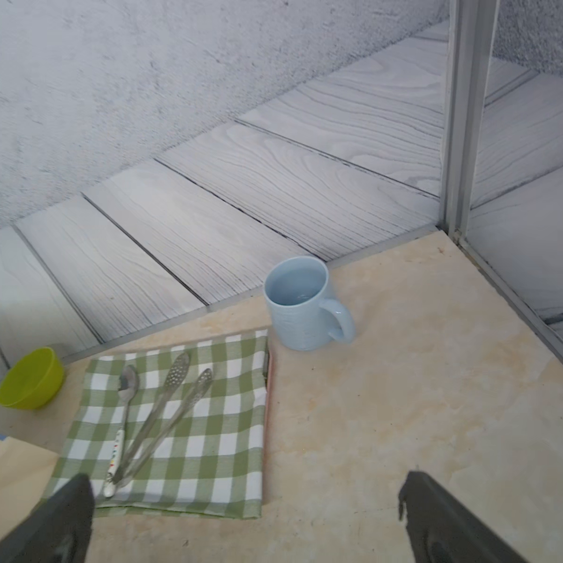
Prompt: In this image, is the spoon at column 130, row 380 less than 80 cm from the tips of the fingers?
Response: Yes

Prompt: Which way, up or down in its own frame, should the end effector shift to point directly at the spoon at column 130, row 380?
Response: down

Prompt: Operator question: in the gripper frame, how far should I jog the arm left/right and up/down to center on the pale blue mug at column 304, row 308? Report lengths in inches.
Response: right 2.3, down 3.4

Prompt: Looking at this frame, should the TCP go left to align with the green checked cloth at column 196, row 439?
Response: Yes

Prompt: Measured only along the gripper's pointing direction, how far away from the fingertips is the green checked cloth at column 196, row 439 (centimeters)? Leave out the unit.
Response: 21.9

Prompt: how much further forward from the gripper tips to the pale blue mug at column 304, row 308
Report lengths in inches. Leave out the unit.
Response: 10.5

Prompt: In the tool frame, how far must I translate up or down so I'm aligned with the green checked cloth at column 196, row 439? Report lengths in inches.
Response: down 9.3

